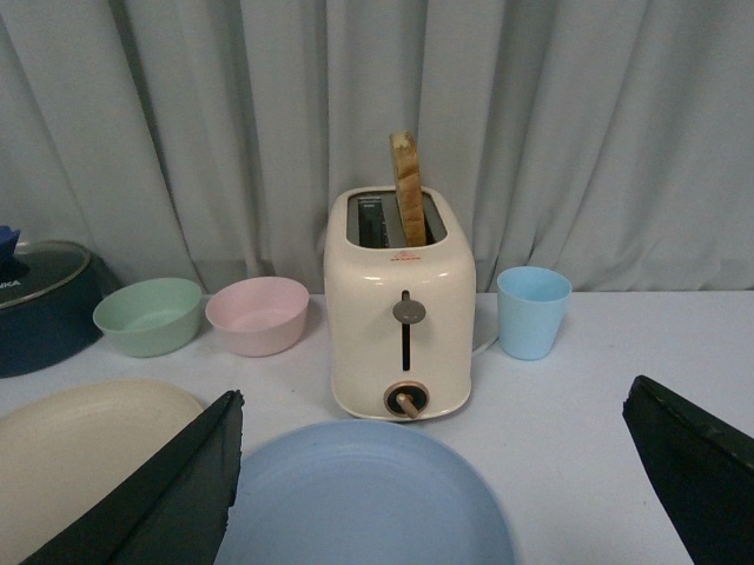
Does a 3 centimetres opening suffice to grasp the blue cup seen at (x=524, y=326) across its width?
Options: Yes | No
No
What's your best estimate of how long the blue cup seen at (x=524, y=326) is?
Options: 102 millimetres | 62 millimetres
102 millimetres
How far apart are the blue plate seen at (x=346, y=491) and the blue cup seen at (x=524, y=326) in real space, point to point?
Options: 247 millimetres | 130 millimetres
247 millimetres
